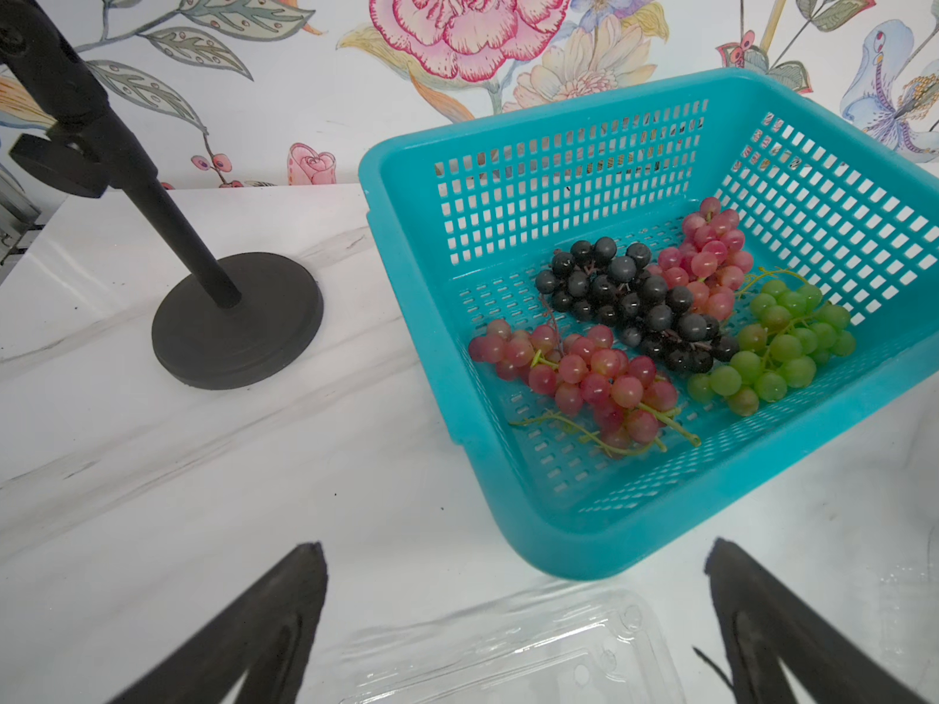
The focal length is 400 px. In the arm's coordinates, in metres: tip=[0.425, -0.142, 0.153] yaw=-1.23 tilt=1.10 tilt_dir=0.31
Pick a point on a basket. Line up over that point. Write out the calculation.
Basket: pixel (576, 548)
Spot straight below the gripper: (503, 611)
Gap right in the image: about 0.022 m
Gap up in the image: about 0.010 m
Image right, in the arm's axes = (cos(yaw), sin(yaw)) = (cos(-1.23), sin(-1.23)) = (0.334, -0.942)
Image up, in the arm's axes = (-sin(yaw), cos(yaw)) = (0.942, 0.334)
Move = gap right * image right + gap up * image up = 0.022 * (0.334, -0.942) + 0.010 * (0.942, 0.334) = (0.017, -0.017) m
New position = tip + move = (0.425, -0.142) + (0.017, -0.017) = (0.442, -0.159) m
Length of the move = sqrt(0.017^2 + (-0.017)^2) = 0.024 m
Already lined up (within 0.02 m)? 0.024 >= 0.02, so no
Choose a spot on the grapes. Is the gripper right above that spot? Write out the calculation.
Grapes: pixel (631, 316)
Spot straight below the gripper: (503, 611)
Gap right in the image: about 0.085 m
Gap up in the image: about 0.162 m
Image right, in the arm's axes = (cos(yaw), sin(yaw)) = (cos(-1.23), sin(-1.23)) = (0.334, -0.942)
Image up, in the arm's axes = (-sin(yaw), cos(yaw)) = (0.942, 0.334)
Move = gap right * image right + gap up * image up = 0.085 * (0.334, -0.942) + 0.162 * (0.942, 0.334) = (0.181, -0.026) m
New position = tip + move = (0.425, -0.142) + (0.181, -0.026) = (0.606, -0.168) m
Length of the move = sqrt(0.181^2 + (-0.026)^2) = 0.183 m
Lined up (within 0.02 m)? 0.183 >= 0.02, so no
